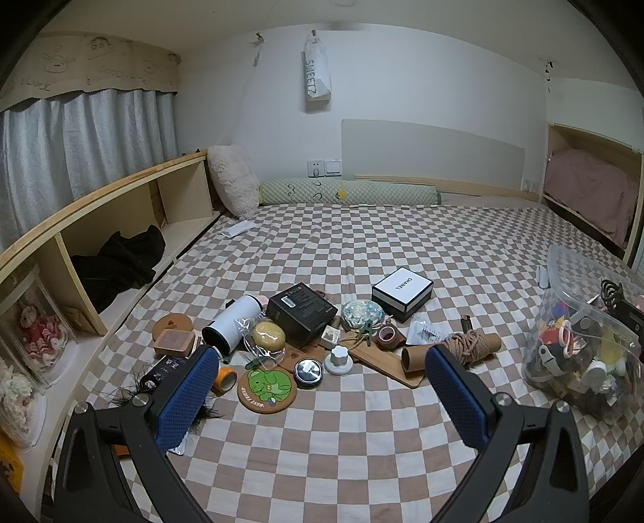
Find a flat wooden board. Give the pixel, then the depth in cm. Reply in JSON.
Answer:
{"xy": [386, 360], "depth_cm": 40.5}

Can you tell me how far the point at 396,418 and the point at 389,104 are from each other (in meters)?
1.262

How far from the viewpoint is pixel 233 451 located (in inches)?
10.39

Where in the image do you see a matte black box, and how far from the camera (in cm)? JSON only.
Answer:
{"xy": [302, 314], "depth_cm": 44.4}

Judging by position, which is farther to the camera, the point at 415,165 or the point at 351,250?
the point at 415,165

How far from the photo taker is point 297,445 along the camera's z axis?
0.935ft

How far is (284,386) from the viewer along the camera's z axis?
0.371 meters

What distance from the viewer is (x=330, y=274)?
25.91 inches

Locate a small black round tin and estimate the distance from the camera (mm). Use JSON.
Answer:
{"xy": [308, 372], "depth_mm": 386}

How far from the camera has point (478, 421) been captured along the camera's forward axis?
0.198 ft

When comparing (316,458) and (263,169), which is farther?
(263,169)

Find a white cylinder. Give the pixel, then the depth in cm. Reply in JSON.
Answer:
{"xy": [231, 322], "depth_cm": 42.8}

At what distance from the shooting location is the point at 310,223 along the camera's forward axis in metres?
0.954

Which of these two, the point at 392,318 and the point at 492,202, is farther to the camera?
the point at 492,202

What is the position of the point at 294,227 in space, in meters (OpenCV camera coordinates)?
(-0.093, -0.182, 0.915)

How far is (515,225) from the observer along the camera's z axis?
2.896 feet

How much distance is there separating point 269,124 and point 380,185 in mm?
631

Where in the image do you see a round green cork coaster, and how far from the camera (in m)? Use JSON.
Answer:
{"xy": [267, 388], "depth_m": 0.364}

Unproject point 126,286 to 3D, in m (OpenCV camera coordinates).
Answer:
(-0.522, 0.028, 0.520)

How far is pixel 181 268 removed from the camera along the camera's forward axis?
2.158 feet

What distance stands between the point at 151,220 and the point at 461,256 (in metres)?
1.195

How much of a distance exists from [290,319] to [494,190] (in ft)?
4.761

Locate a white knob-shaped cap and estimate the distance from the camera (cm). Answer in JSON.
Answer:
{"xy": [339, 358], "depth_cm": 39.7}
